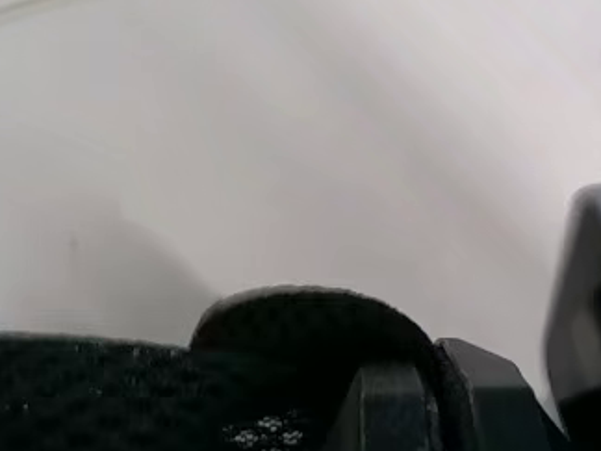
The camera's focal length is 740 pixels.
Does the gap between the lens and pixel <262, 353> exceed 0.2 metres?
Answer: no
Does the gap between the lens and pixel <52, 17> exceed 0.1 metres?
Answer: yes
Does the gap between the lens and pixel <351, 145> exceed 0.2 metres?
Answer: yes
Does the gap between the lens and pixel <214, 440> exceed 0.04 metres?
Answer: yes
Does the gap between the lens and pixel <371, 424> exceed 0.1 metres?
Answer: no
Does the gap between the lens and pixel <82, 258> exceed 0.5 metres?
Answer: no
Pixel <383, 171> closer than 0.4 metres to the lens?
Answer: yes
